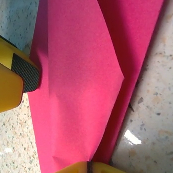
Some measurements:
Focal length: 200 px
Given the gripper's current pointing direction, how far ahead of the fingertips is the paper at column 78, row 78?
1.7 cm
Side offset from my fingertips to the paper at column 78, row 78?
0.6 cm to the left
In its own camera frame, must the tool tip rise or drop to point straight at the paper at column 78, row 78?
Up
